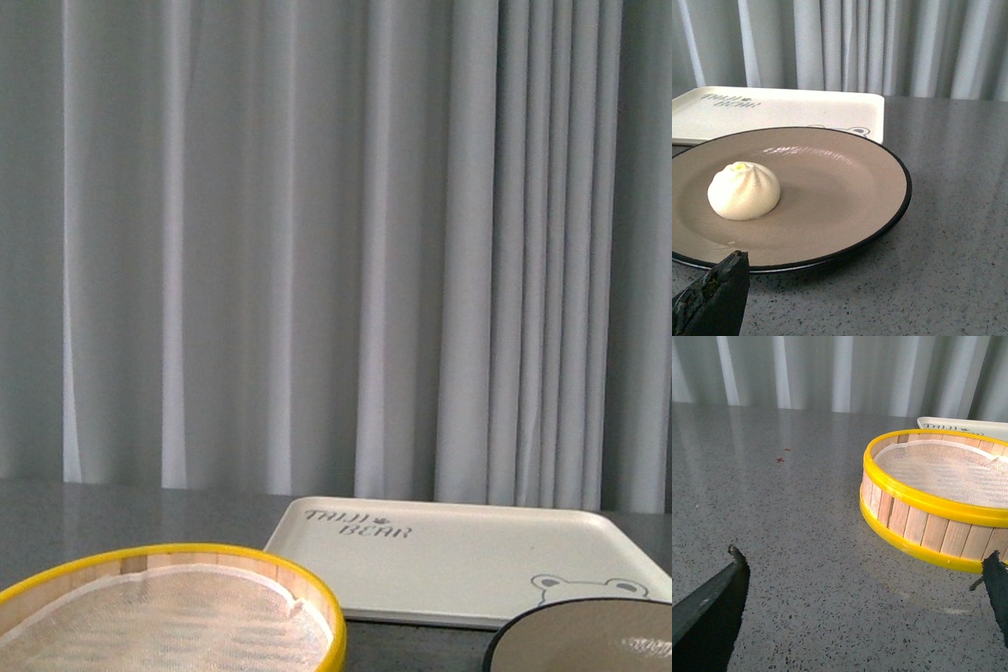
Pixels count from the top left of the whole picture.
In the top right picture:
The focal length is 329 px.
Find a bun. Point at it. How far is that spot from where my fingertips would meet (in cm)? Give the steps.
Where the fingertips would meet: at (874, 261), depth ≈ 10.0 cm
Bun: at (743, 191), depth ≈ 25.3 cm
Ahead = object depth - fingertip depth = 25.3 - 10.0 = 15.3 cm
Right of the fingertips ≈ -8.9 cm
Down from the fingertips ≈ -2.0 cm
Distance = sqrt(ahead^2 + right^2 + down^2) = sqrt(15.3^2 + (-8.9)^2 + (-2.0)^2) = 17.8 cm
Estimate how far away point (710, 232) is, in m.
0.248
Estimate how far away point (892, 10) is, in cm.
61.0
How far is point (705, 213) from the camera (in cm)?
26.9
